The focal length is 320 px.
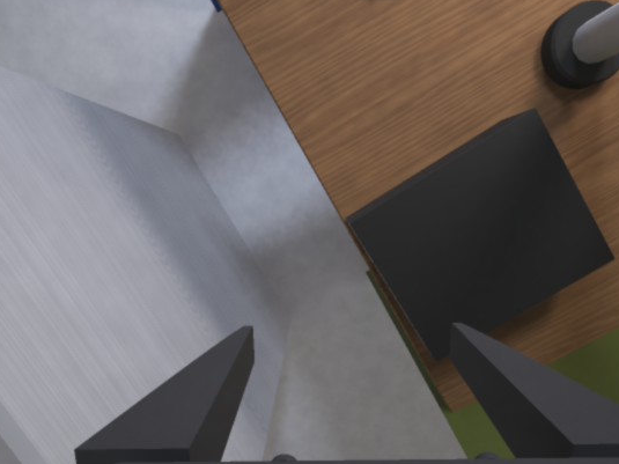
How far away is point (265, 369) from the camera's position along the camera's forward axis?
0.80m

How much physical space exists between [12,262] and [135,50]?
39.92 inches

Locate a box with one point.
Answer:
[481,233]

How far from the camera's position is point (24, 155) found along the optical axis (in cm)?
45.9

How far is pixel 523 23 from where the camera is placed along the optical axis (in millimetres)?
365

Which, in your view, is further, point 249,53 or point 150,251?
point 150,251

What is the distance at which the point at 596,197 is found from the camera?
1.278 feet

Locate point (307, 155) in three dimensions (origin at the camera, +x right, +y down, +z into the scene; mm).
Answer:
(-2, -93, 394)

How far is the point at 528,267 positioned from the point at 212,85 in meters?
1.10

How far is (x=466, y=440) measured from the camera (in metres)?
0.39

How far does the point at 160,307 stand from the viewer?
55.5 centimetres

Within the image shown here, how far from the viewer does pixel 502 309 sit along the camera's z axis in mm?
348

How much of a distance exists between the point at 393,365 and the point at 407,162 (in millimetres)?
1046

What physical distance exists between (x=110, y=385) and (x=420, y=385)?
3.768ft

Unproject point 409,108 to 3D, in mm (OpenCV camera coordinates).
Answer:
(120, -149, 382)

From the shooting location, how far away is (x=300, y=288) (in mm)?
1198
